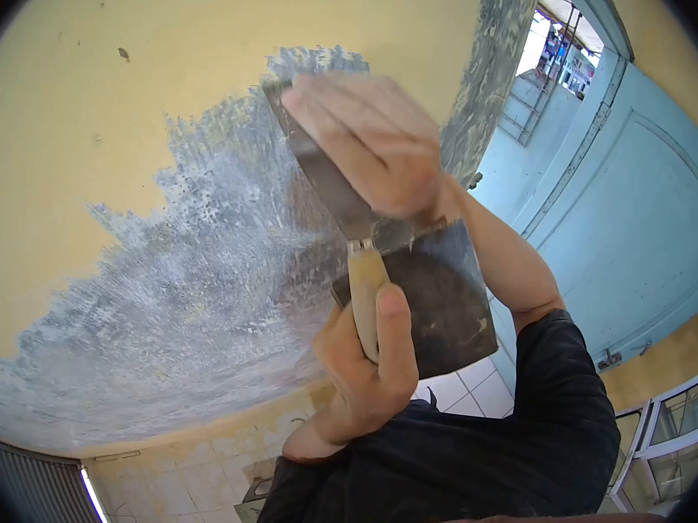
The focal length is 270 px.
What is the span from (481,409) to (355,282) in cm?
175.6

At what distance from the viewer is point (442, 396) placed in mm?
1456

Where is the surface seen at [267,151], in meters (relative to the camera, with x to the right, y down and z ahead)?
(-0.062, -0.085, 0.188)

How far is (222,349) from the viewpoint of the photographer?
1.346 ft

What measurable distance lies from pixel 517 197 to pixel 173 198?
4.796 feet

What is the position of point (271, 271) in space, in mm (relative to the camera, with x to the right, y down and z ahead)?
(-92, 11, 313)

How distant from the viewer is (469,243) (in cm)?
19.3

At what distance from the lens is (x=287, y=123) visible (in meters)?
0.15

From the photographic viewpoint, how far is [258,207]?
0.23 metres

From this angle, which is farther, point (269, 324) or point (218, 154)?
point (269, 324)

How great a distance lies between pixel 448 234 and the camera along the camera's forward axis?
190mm

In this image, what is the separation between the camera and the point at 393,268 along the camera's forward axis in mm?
199

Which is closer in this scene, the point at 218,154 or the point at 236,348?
the point at 218,154

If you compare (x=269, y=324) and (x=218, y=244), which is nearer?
(x=218, y=244)

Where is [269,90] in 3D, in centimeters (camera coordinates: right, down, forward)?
(-5.1, -11.2, 14.4)

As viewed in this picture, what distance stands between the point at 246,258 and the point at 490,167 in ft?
4.75

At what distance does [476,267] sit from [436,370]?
10.7cm

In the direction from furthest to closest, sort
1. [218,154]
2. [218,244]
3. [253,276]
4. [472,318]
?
[253,276] > [218,244] > [472,318] > [218,154]

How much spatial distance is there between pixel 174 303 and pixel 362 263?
0.24m

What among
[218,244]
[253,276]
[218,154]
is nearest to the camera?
[218,154]

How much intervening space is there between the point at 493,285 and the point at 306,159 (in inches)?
10.44

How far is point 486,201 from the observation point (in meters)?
1.38

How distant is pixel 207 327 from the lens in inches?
13.11
